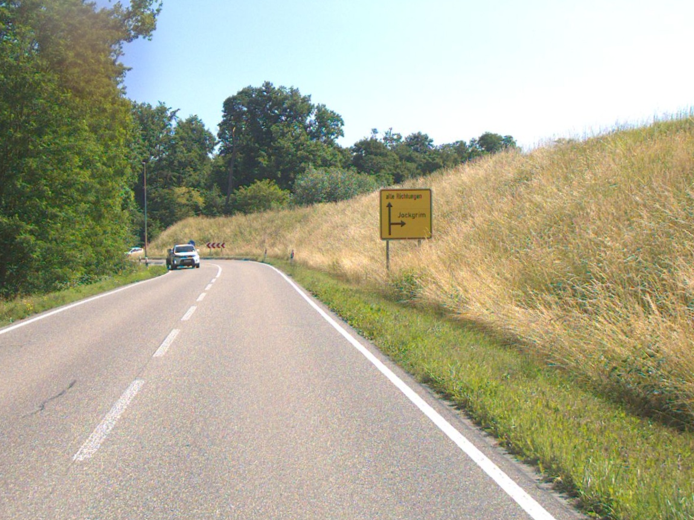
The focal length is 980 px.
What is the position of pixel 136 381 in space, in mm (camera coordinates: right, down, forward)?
(-2226, 1230, 10197)

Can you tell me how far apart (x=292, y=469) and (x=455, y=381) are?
3563 mm

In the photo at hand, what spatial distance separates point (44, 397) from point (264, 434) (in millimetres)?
2724

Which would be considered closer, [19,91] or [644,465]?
[644,465]

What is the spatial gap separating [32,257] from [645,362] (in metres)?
27.5

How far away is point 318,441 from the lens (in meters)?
7.45

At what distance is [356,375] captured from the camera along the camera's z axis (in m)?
11.1

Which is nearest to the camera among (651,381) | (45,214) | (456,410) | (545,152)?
(456,410)

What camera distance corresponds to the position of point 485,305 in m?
16.2

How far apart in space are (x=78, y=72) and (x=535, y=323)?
29003 millimetres

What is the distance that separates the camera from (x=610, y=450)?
22.2 ft

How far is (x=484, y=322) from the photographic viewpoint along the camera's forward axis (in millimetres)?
16209

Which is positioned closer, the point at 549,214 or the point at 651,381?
the point at 651,381

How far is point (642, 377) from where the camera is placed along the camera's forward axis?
10322 millimetres

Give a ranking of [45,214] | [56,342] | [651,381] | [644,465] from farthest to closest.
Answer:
1. [45,214]
2. [56,342]
3. [651,381]
4. [644,465]

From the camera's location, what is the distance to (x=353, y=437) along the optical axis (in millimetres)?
7574

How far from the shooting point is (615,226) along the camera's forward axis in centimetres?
1531

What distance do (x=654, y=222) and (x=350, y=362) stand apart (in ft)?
19.8

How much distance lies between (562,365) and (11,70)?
23674 millimetres

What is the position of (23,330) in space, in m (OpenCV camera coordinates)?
(-5.36, 1.13, 15.86)

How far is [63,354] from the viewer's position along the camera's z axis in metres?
12.5

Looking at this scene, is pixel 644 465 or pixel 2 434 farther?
pixel 2 434

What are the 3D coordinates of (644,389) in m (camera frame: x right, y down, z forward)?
(2.99, 1.25, 10.16)
